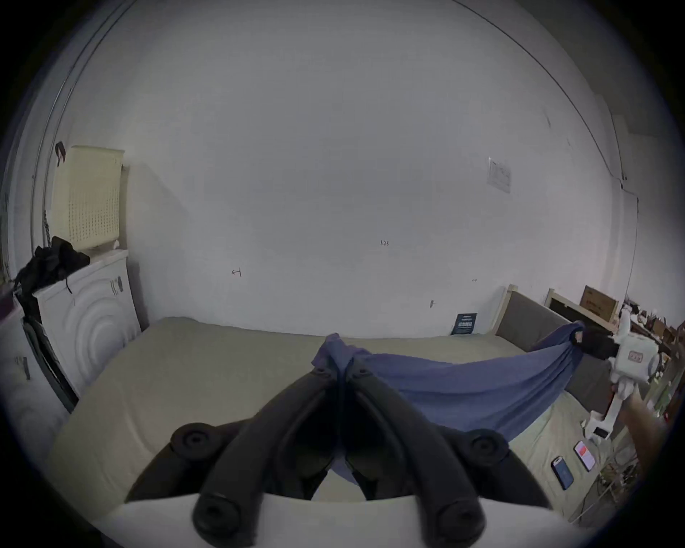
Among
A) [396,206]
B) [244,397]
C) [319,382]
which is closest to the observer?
[319,382]

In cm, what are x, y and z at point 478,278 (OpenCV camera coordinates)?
(80.3, 2.8, 104.4)

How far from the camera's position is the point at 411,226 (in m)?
0.890

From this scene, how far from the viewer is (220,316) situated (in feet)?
2.893

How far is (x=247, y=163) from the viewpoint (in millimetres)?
705

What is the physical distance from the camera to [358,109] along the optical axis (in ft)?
2.273

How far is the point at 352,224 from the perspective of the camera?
85.1cm

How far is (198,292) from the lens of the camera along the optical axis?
83.1 centimetres

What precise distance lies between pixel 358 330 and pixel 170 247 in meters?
1.025

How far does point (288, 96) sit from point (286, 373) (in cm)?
111.1

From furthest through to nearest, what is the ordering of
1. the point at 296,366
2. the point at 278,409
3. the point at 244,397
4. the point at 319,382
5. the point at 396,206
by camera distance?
the point at 396,206 → the point at 296,366 → the point at 244,397 → the point at 319,382 → the point at 278,409

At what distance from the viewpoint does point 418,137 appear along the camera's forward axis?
76.5 centimetres

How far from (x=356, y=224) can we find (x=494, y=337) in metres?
1.124

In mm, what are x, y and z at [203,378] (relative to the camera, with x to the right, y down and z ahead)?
(-467, 353, 528)

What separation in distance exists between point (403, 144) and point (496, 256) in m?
0.860

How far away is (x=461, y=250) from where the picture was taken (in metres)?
0.969

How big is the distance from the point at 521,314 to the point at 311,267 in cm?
125.2

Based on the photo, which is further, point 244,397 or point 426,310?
point 426,310

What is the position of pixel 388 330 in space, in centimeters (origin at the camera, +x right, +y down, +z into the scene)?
(24.3, 29.7, 103.7)

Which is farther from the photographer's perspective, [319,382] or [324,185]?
[324,185]

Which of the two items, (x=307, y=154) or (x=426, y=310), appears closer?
(x=307, y=154)

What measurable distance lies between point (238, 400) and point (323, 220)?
0.732 m

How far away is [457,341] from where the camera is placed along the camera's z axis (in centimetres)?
102.2
